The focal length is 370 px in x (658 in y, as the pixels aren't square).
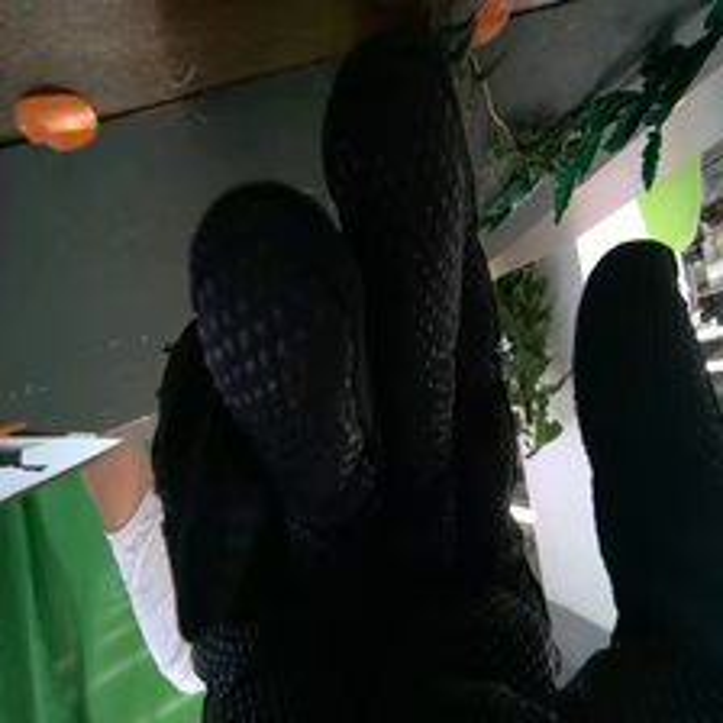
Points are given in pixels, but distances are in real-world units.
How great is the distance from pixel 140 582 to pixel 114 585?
660 mm

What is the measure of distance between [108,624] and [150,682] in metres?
0.17

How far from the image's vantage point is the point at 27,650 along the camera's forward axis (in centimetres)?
107.5

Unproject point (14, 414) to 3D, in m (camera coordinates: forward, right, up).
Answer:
(0.201, -0.194, -0.017)

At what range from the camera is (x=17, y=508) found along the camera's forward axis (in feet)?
3.66

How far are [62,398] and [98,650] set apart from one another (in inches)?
49.41

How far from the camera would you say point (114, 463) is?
0.64 meters

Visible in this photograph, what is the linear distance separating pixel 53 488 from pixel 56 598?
19.3cm

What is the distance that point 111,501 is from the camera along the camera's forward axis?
0.64m

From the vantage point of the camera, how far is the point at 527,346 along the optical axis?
2925 mm

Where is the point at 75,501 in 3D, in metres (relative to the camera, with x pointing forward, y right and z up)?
(1.175, -0.940, -0.261)

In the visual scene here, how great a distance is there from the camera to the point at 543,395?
2964 millimetres

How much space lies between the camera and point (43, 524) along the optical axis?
1.14m

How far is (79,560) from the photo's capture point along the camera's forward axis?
1.16m

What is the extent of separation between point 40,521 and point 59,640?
0.713 feet

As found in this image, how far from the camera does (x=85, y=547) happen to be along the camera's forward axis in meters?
1.17

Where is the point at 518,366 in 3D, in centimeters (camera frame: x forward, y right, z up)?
(288.4, 121.2, -3.3)
